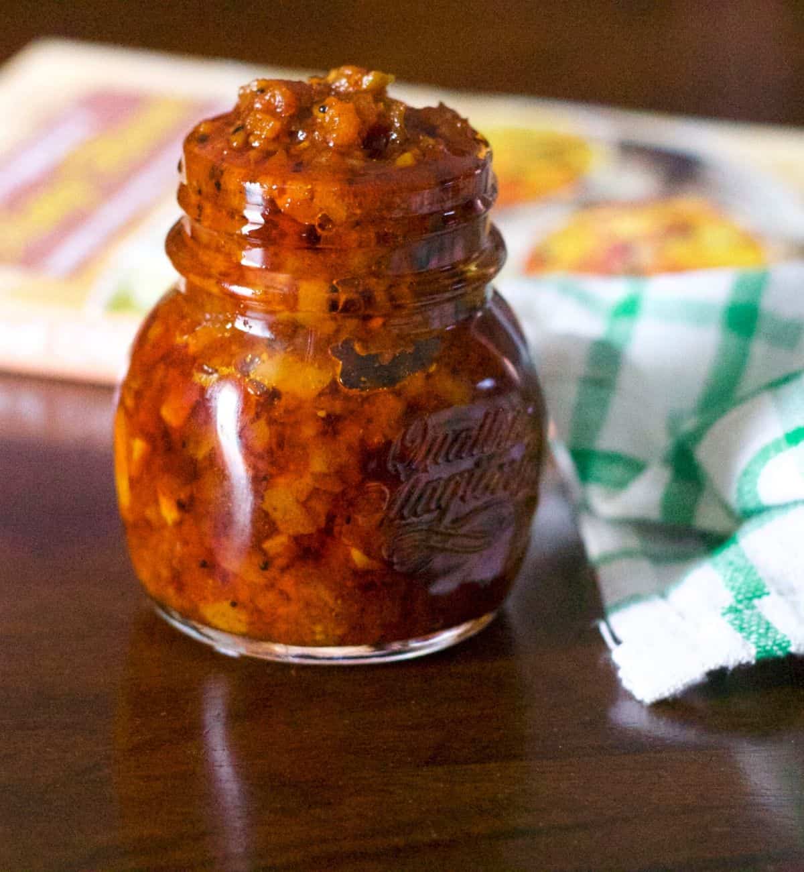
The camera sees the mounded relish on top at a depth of 316 millimeters.
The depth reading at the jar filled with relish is 317 millimeters.
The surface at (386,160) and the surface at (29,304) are 156 millimeters apart.
